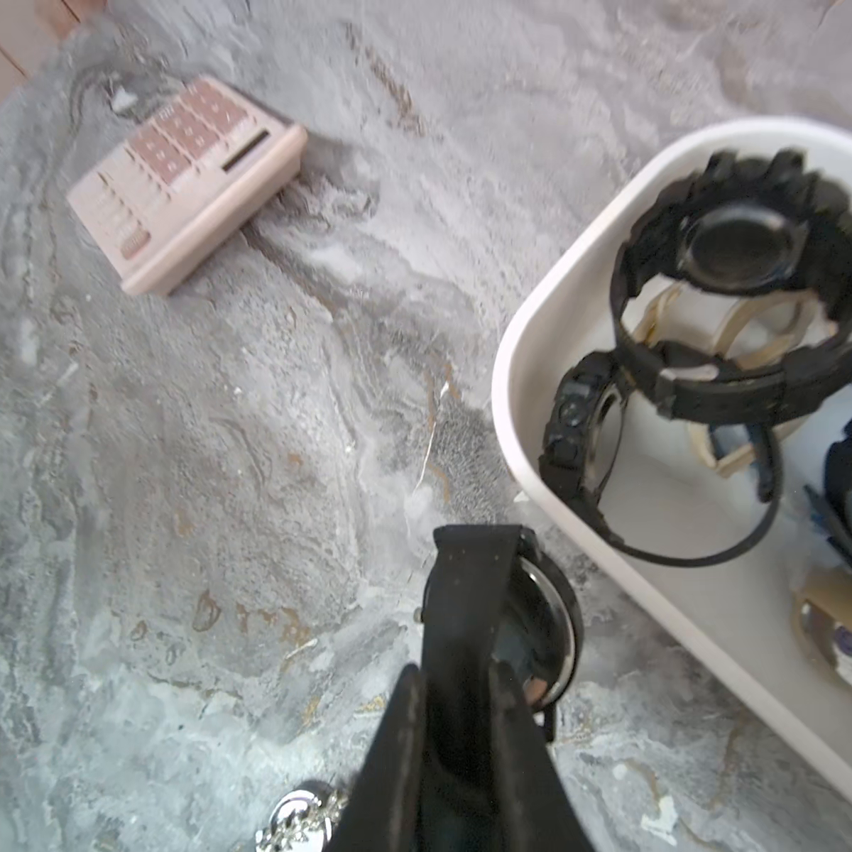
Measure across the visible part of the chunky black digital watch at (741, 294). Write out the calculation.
True size ≈ 8.3 cm
Edges: (739, 158), (743, 423)
Size in pixels = sqrt((743 - 739)^2 + (423 - 158)^2) = 265 px
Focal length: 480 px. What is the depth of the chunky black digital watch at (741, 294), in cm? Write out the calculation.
Distance from the camera = focal length * true size / size in pixels = 480 * 8.3 / 265 = 15.0 cm
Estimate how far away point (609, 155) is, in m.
0.255
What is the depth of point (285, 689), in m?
0.202
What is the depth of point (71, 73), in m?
0.354
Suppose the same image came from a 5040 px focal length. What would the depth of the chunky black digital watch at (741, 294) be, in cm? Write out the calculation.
Distance from the camera = focal length * true size / size in pixels = 5040 * 8.3 / 265 = 157.9 cm
